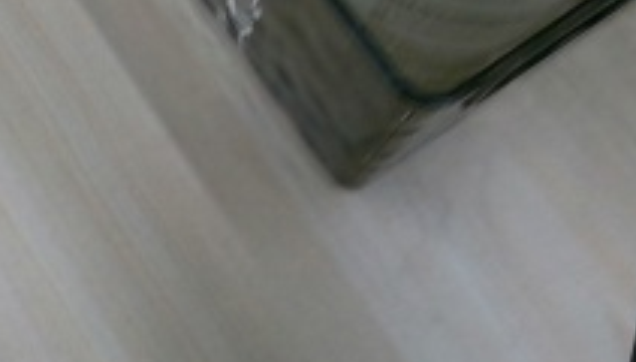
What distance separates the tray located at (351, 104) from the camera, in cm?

Approx. 17.6 centimeters

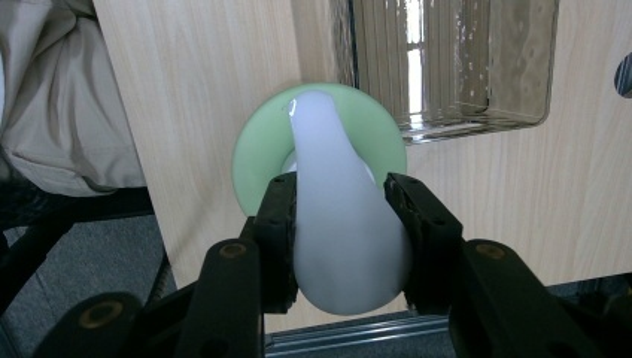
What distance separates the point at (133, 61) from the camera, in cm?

Approx. 28.9 centimeters

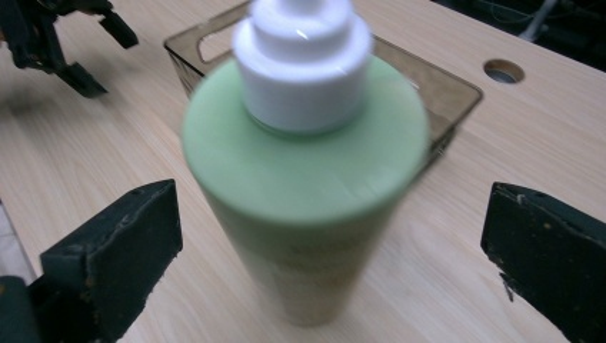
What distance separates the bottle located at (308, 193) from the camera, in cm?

Approx. 8.2 centimeters

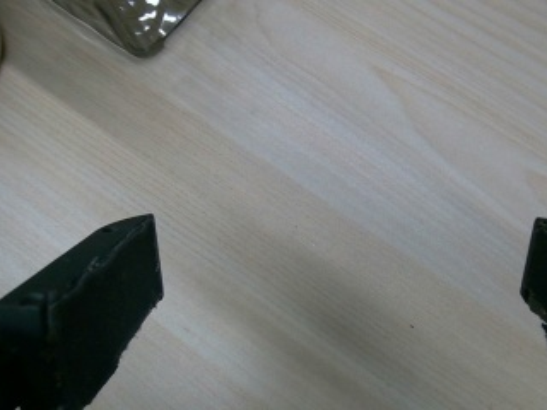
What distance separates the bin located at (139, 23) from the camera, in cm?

Approx. 17.9 centimeters

